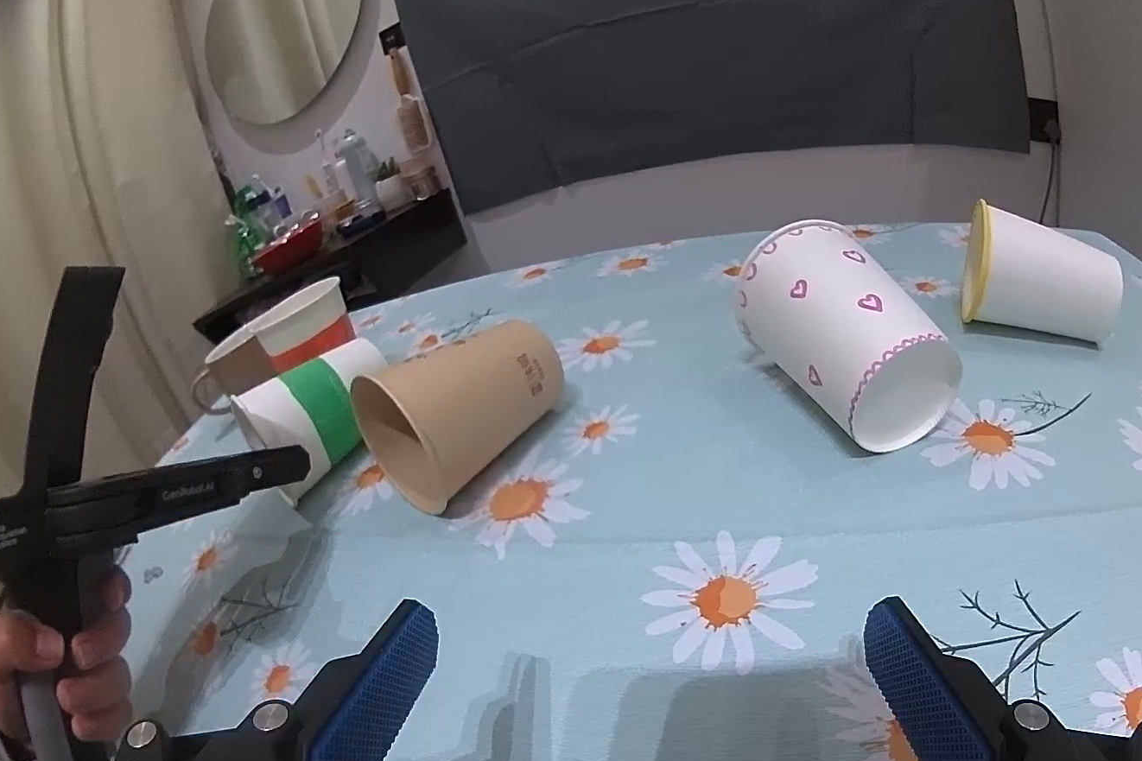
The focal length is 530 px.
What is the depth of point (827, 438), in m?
0.214
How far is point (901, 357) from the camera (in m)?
0.166
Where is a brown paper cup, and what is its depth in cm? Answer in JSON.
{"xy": [436, 416], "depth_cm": 19.8}
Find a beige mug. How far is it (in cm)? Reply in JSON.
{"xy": [239, 362], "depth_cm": 37.4}
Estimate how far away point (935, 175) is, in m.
0.774
